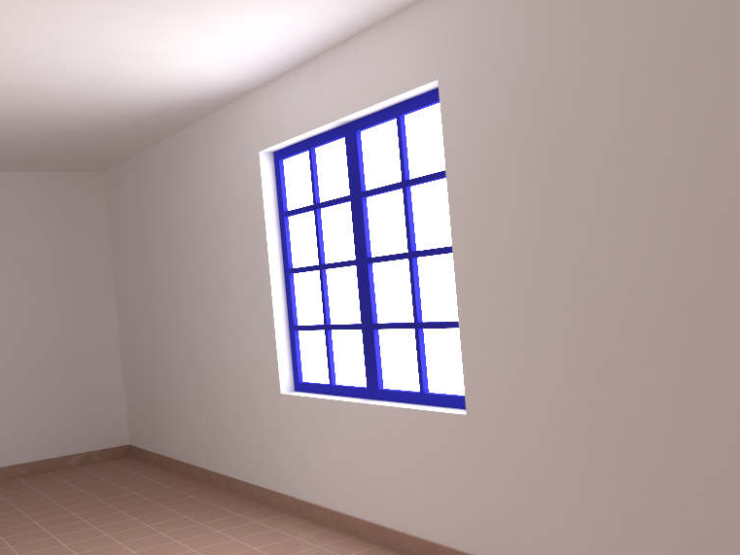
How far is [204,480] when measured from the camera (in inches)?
242

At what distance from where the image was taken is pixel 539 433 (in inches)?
130

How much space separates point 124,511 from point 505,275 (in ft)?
10.9

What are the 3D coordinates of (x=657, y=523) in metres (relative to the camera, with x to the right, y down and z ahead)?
(0.97, 0.83, 2.85)

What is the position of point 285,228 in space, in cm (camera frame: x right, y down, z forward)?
(-50, -29, 511)

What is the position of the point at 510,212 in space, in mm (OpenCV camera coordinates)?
(546, -253, 3359)

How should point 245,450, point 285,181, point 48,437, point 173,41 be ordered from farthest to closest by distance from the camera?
point 48,437 → point 245,450 → point 285,181 → point 173,41

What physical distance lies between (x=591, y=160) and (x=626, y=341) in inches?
25.1

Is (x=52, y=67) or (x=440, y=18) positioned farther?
(x=52, y=67)

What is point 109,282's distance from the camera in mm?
7579

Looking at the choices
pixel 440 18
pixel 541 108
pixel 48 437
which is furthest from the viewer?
pixel 48 437

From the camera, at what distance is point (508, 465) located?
136 inches

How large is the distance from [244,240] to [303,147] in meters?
0.82

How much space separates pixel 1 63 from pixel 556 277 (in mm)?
2814

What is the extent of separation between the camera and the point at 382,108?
4171mm

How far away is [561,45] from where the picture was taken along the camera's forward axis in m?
3.09

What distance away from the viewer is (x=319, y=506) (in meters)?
4.77

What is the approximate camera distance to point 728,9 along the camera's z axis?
2.53m

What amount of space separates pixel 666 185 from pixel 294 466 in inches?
118

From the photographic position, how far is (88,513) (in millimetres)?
5521

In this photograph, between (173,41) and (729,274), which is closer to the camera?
(729,274)

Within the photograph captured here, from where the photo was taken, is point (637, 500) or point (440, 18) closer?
point (637, 500)

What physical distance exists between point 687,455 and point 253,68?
3001mm
